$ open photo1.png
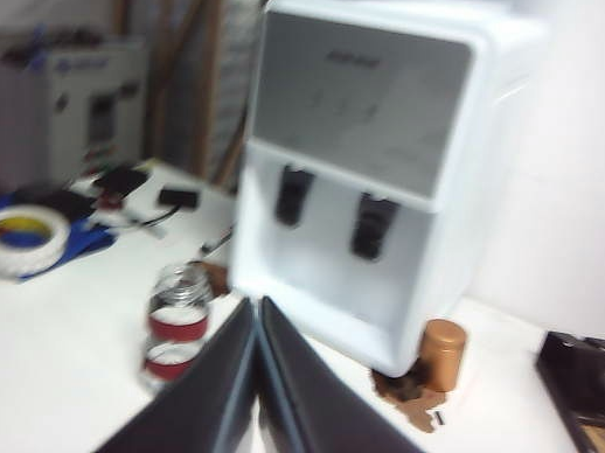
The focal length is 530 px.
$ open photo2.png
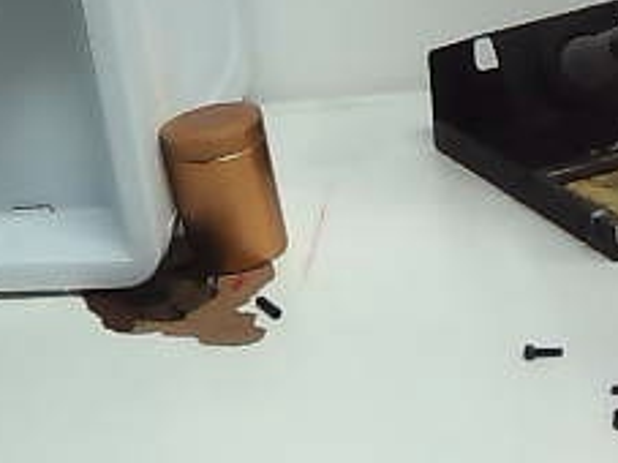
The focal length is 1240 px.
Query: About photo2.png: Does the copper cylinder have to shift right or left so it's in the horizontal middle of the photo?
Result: right
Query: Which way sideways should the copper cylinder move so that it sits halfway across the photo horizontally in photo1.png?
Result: left
